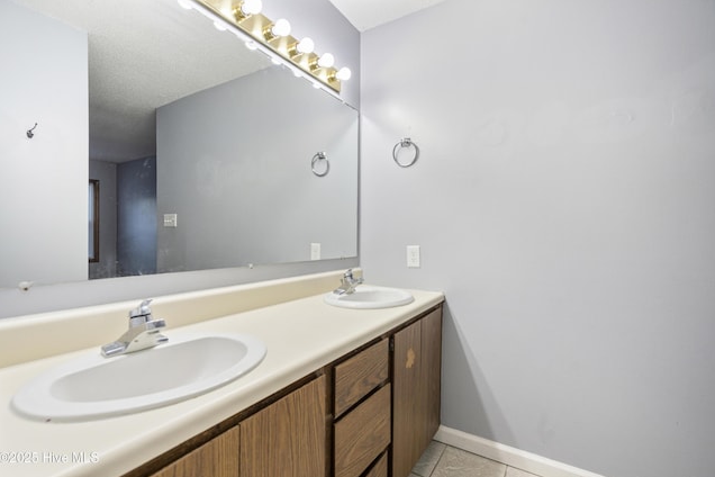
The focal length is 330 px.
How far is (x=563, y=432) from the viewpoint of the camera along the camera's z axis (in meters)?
1.41

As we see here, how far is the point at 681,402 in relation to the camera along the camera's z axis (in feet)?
3.97

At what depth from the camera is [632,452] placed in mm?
1291

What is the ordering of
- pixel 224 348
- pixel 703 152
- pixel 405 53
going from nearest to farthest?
pixel 224 348 → pixel 703 152 → pixel 405 53

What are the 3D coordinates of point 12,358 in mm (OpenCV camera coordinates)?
(-778, 270, 736)

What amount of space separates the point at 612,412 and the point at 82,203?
2.00 m

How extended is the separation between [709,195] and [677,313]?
442 mm

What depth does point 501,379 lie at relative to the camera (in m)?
1.54

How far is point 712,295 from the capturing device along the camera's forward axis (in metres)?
1.17

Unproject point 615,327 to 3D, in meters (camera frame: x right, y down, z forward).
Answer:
(1.04, 0.36, 1.32)

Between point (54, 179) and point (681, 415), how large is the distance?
2174 mm

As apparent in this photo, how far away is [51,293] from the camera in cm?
85

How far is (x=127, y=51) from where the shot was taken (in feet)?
3.23

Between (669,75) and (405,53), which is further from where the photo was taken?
(405,53)

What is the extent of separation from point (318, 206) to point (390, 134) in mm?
582

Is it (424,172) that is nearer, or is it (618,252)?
(618,252)

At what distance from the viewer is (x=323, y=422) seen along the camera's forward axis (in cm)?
85

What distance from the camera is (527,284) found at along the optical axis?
1480mm

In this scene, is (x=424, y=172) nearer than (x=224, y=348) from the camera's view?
No

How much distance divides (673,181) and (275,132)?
1.62 metres

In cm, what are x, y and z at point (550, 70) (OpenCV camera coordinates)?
(84, -73, 143)

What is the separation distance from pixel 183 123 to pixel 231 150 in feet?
0.62

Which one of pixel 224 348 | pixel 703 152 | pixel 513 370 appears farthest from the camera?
pixel 513 370
